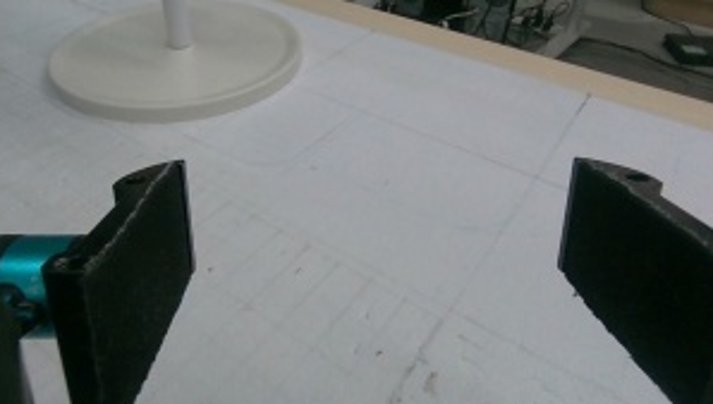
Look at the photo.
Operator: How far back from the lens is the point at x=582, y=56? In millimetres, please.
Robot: 1994 millimeters.
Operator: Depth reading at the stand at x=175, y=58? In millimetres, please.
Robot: 410 millimeters.
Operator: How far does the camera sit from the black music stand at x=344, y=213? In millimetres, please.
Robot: No black music stand visible.
